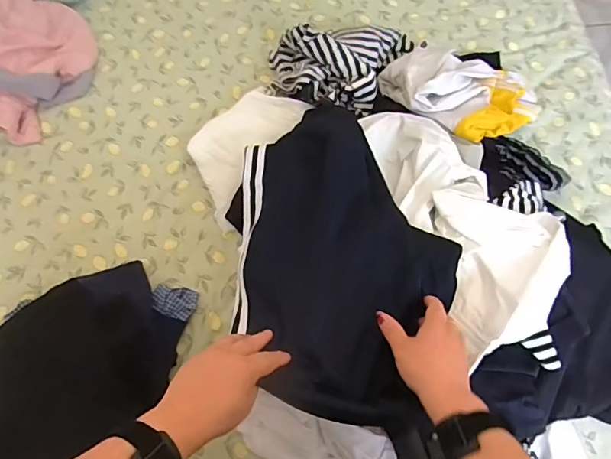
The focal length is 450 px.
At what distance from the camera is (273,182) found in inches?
26.28

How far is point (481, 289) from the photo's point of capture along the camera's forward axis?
57.2 cm

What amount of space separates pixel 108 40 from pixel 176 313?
635 millimetres

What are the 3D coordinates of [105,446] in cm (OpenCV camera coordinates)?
(-15.6, 16.9, 34.9)

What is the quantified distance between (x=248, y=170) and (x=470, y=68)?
42.8 cm

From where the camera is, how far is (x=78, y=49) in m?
0.91

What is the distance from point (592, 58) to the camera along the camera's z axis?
91.8 cm

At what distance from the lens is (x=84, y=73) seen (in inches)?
36.13

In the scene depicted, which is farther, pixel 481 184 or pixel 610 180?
pixel 610 180

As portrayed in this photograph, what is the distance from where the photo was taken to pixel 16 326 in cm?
65.0

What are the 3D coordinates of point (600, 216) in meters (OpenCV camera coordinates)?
(0.507, -0.023, 0.769)

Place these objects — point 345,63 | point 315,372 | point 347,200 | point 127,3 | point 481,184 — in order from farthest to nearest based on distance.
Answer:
point 127,3 → point 345,63 → point 481,184 → point 347,200 → point 315,372

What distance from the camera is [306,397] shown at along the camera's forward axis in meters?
0.47

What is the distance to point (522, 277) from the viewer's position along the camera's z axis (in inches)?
21.86

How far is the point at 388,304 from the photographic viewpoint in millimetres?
531

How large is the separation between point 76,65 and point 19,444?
0.69 meters

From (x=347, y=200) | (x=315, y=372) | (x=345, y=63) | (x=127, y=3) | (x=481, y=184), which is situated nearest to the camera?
(x=315, y=372)

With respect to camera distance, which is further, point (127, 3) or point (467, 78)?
point (127, 3)

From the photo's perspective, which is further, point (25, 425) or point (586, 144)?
point (586, 144)

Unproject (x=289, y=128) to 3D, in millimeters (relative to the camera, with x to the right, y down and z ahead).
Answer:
(-28, -180, 803)

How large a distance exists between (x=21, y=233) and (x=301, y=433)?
0.60 meters

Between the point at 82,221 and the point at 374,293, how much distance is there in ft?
1.86

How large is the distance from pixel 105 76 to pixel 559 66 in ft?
3.08
